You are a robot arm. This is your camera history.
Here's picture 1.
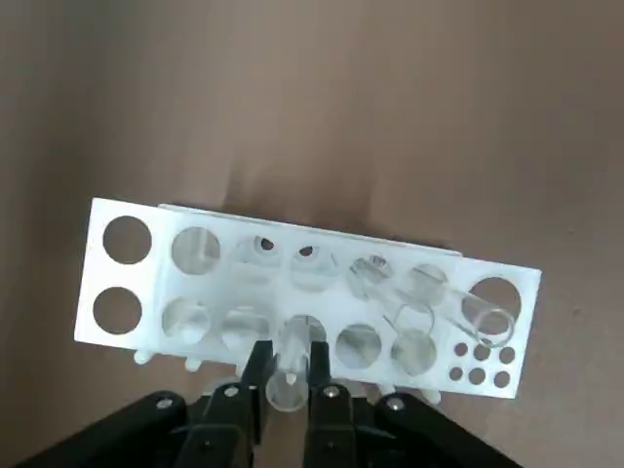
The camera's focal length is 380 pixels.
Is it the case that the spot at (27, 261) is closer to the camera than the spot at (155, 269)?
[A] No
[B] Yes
A
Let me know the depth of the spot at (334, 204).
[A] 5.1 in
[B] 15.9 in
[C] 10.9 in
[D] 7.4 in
C
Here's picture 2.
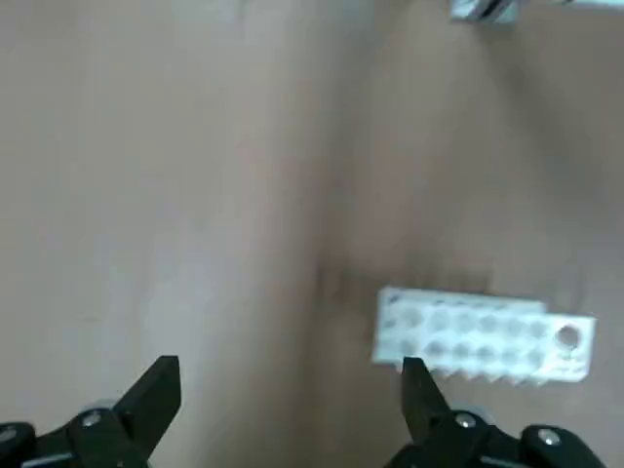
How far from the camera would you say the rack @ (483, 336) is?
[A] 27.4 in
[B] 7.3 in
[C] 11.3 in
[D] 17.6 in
D
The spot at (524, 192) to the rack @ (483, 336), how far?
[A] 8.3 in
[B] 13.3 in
A
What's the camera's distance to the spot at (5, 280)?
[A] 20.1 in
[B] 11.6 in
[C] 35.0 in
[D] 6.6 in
A
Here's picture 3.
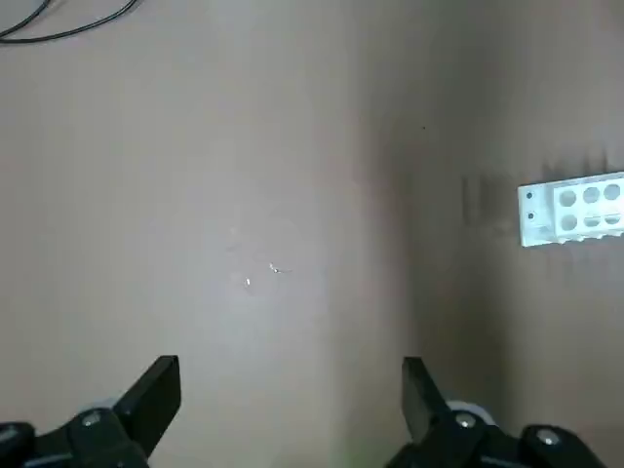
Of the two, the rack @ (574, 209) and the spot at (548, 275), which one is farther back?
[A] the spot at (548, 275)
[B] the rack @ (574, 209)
A
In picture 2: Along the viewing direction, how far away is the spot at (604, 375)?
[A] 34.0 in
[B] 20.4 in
B
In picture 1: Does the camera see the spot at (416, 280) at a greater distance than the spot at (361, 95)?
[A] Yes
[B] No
B
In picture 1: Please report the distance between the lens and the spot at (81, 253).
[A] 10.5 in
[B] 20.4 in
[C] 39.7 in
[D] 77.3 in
A
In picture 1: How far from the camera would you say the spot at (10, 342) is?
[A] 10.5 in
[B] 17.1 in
A
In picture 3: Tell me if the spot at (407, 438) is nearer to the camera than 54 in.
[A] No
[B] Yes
B
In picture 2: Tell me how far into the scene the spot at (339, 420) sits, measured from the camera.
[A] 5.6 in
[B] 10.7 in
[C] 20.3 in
C
